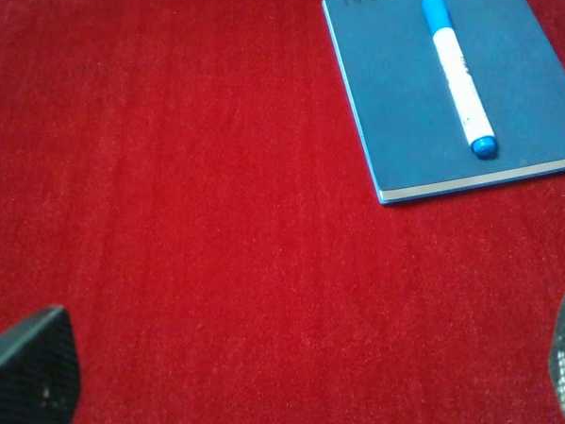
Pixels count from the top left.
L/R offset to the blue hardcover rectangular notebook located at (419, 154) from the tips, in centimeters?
It comes to 8.5cm right.
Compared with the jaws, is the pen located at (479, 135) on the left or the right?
Hmm, right.
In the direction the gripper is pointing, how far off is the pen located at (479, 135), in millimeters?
Approximately 259mm.
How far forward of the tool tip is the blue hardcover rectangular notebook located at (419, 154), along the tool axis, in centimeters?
26.7cm along the approach axis.
